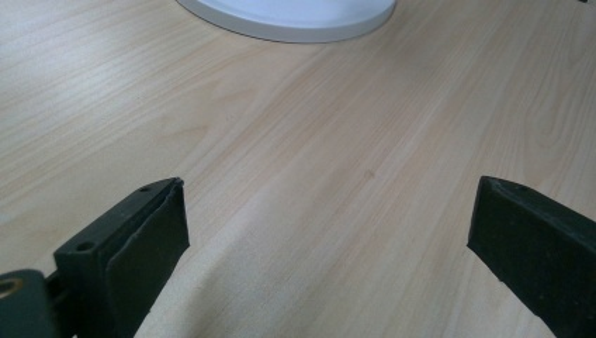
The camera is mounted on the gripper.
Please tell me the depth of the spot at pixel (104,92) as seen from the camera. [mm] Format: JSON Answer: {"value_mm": 176}
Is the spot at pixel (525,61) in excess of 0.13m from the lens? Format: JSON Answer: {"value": true}
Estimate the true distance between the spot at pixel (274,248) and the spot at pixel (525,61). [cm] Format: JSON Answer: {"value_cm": 26.2}
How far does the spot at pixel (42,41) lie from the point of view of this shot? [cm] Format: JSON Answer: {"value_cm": 19.2}
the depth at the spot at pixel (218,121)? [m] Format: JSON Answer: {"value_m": 0.176}
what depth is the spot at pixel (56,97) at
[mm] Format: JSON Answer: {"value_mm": 169}
